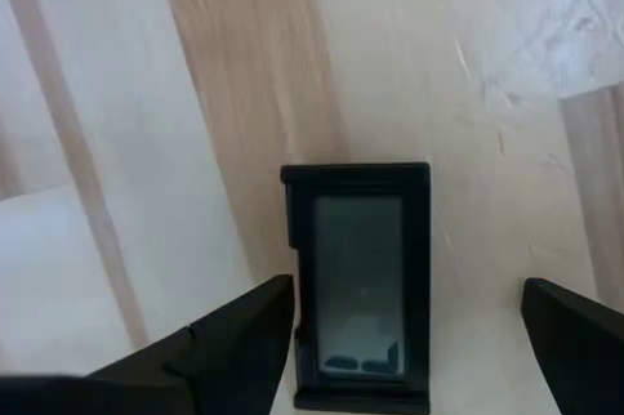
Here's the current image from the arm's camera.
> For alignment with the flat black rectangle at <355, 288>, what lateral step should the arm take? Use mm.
left: 15 millimetres
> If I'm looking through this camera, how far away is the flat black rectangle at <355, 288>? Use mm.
109 millimetres
